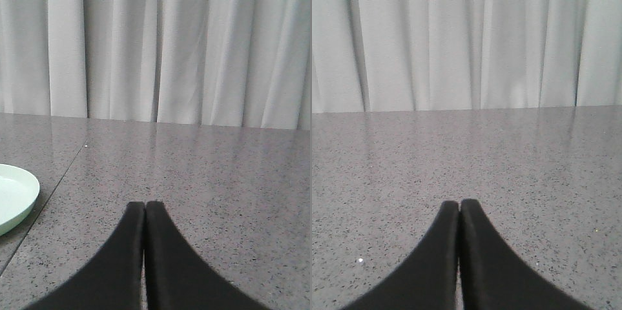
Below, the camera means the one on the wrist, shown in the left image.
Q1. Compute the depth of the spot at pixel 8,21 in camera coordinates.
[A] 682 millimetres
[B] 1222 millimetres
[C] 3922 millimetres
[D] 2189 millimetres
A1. A

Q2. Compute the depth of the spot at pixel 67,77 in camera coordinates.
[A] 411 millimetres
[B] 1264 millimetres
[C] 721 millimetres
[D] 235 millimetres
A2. C

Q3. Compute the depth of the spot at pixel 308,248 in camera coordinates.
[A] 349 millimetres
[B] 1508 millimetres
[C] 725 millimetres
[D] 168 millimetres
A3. A

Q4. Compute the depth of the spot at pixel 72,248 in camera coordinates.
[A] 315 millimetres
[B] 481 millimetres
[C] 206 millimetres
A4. A

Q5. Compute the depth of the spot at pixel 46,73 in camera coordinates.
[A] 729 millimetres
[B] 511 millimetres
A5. A

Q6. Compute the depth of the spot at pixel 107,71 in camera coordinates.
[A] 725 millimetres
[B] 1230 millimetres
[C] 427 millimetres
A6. A

